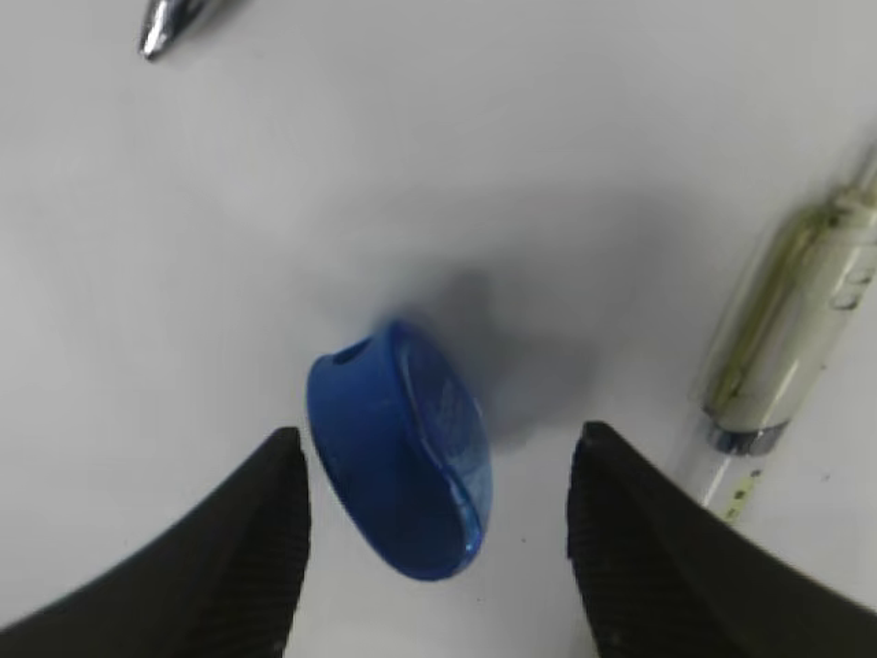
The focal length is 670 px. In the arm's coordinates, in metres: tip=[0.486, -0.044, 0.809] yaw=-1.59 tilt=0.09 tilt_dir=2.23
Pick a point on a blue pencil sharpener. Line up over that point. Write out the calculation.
Blue pencil sharpener: pixel (398, 428)
Spot straight below the gripper: (435, 444)
Error right in the image ≈ -0.005 m
Error up in the image ≈ 0.013 m
Image right, in the arm's axes = (cos(yaw), sin(yaw)) = (cos(-1.59), sin(-1.59)) = (-0.019, -1.000)
Image up, in the arm's axes = (-sin(yaw), cos(yaw)) = (1.000, -0.019)
Move = error right * image right + error up * image up = -0.005 * (-0.019, -1.000) + 0.013 * (1.000, -0.019) = (0.013, 0.005) m
Target = tip + move = (0.486, -0.044) + (0.013, 0.005) = (0.499, -0.039) m
Length of the move = sqrt(0.013^2 + 0.005^2) = 0.014 m
Lined up before moving (within 0.02 m)? 0.014 < 0.02, so yes
